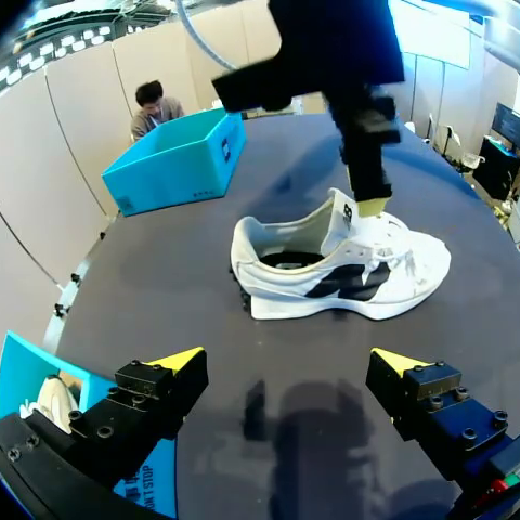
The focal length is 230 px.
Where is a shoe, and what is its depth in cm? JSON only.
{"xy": [333, 259], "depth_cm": 21.8}
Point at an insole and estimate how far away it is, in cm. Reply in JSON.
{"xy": [287, 259], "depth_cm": 28.8}
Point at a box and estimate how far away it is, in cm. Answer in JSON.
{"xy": [181, 163], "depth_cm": 39.4}
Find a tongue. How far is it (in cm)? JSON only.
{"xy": [346, 211], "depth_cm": 23.2}
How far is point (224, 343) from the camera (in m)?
0.268
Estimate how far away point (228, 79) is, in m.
0.090
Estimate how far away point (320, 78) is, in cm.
8.9
